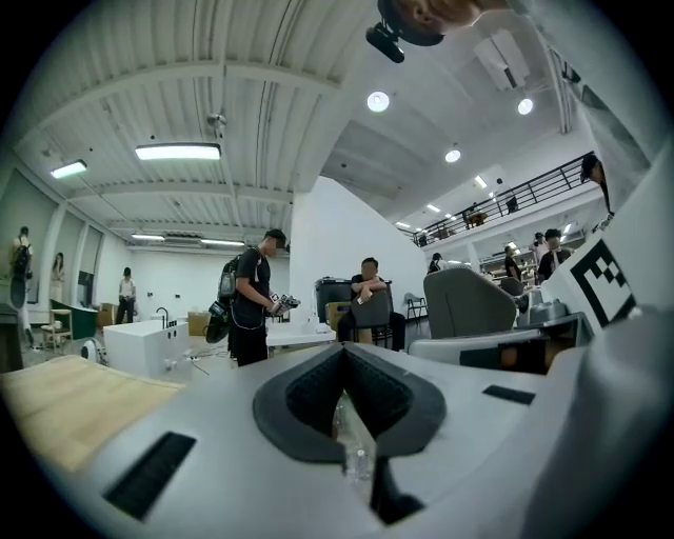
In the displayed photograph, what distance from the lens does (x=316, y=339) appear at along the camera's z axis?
1.015 meters

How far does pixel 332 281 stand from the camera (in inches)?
93.52

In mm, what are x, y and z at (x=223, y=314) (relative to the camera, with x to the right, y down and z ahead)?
(-943, 391, 1089)

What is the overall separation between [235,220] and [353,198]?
9.724 ft

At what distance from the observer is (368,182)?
255.43 inches

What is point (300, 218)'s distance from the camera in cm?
222.8

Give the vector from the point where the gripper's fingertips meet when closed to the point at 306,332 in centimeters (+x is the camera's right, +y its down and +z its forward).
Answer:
(-25.7, 43.6, 100.0)

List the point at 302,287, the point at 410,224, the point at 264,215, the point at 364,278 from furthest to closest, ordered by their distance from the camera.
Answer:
the point at 410,224
the point at 264,215
the point at 302,287
the point at 364,278

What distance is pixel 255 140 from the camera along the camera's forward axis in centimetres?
151.6

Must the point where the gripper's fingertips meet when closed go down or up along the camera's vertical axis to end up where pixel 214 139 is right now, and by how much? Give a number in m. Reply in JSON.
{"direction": "up", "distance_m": 1.589}

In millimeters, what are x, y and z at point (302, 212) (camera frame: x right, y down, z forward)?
(-561, -797, 2252)

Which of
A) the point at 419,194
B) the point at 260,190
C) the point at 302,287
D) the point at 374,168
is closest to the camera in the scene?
the point at 302,287

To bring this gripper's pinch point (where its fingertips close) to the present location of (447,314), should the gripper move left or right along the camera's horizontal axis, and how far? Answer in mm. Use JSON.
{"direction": "right", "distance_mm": 444}

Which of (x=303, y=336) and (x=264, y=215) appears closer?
(x=303, y=336)

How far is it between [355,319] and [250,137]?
2.487 m

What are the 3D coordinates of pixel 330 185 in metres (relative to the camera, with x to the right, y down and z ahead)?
(-0.250, -1.894, 3.521)

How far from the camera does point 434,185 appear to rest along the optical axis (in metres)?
5.919

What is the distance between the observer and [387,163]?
5.397 meters

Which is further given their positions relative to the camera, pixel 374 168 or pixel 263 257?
pixel 374 168

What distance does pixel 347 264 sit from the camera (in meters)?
3.053

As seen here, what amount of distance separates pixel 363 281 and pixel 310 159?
161.1 centimetres

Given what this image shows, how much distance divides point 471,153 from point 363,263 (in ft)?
20.549

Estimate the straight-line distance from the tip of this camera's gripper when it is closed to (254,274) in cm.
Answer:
133.1

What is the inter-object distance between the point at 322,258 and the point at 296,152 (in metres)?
1.712

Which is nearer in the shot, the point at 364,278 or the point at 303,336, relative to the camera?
the point at 303,336

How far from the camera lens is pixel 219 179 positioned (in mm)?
2033

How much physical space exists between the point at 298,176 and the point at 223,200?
5.651 feet
